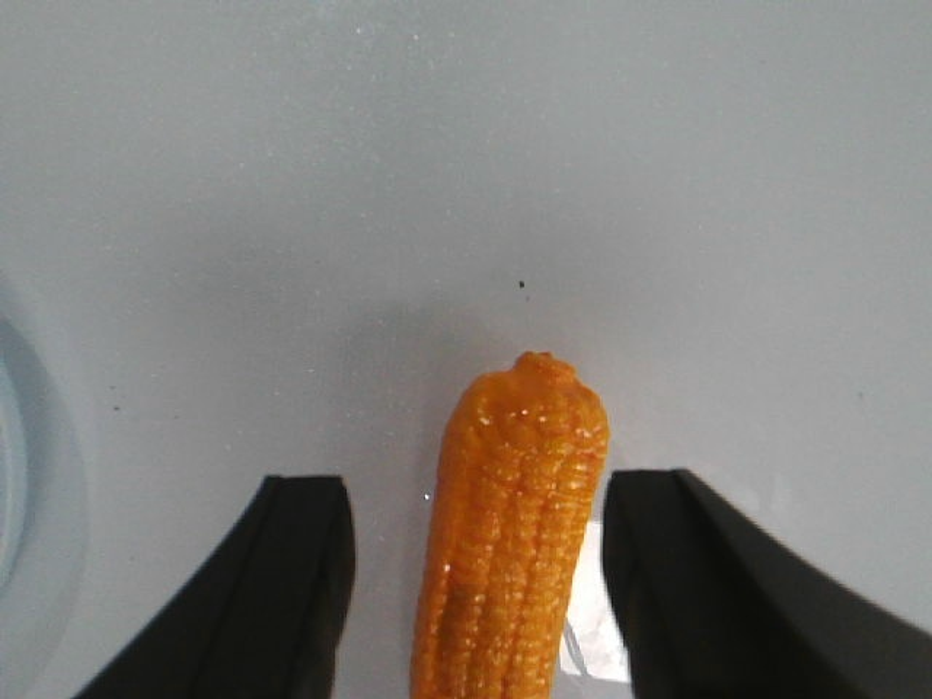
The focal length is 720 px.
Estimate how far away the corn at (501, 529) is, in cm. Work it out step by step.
Real size ≈ 4.0 cm
Edges: (432, 516), (578, 545)
Size in the image = √((578 − 432)² + (545 − 516)²) = 149 px
Depth = focal length × real size ÷ size in the image = 720 × 4.0 ÷ 149 = 19.3 cm
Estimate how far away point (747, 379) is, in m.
0.23
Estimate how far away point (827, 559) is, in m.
0.22
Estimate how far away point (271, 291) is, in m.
0.24
